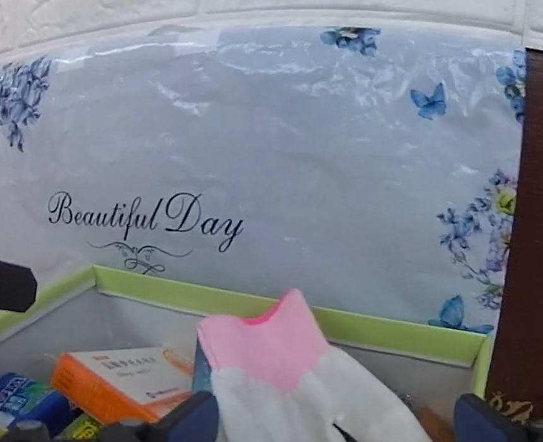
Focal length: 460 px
1. I want to know how far the white-and-pink glove at [308, 419] is from the green-rimmed cardboard box at [396, 335]. Tell me briefly.
Roughly 74 mm.
2. Checking: how far is the white-and-pink glove at [308, 419] from my camera right now? Tell me briefly.
Approximately 192 mm.
3. Which of the spot at [169, 92] and the green-rimmed cardboard box at [396, 335] is the camera farther from? Tell me briefly.
Looks like the spot at [169, 92].
4. Guess how far the spot at [399, 116] is from the lens. Answer in a sentence.
The spot at [399, 116] sits about 235 mm away.
5. 110 mm: is the spot at [371, 8] farther than that from the camera? Write 1 for yes and 0 for no.
1
6. Camera-wise, the spot at [140, 206] or the spot at [467, 317], which is closer? Answer in a sentence.
The spot at [467, 317] is nearer the lens.
7. How far away does the spot at [200, 76] sit from the point where this was shot? Tell me briefly.
271 mm, roughly.
8. I'd like the distance from the camera to the spot at [239, 296]. Tell me briefly.
278 mm from the camera.
